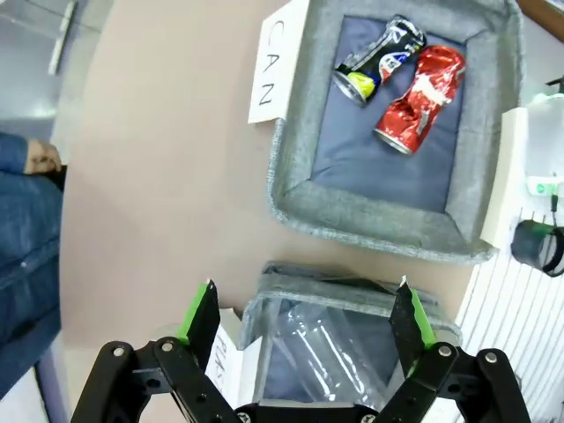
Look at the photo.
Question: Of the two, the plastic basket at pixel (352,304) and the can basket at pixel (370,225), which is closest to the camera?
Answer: The plastic basket

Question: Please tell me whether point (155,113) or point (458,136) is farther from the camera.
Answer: Point (155,113)

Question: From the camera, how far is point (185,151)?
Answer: Approx. 39 cm

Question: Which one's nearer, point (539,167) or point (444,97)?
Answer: Point (444,97)

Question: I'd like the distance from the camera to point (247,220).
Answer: Approx. 38 cm

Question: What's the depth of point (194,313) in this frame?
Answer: Approx. 11 cm

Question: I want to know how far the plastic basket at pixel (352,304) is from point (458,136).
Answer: Approx. 23 cm

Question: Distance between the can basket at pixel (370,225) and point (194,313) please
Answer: Approx. 25 cm

